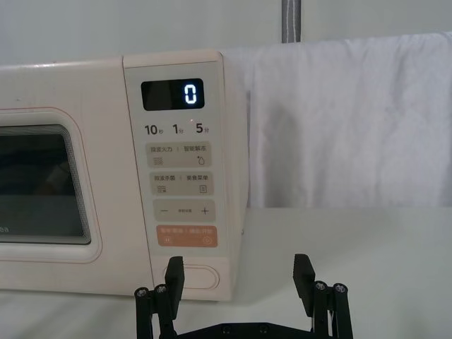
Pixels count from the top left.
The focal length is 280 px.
Question: How long do you think the button near (x=168, y=210) is?
A) 57 millimeters
B) 164 millimeters
C) 96 millimeters
D) 33 millimeters
Answer: A) 57 millimeters

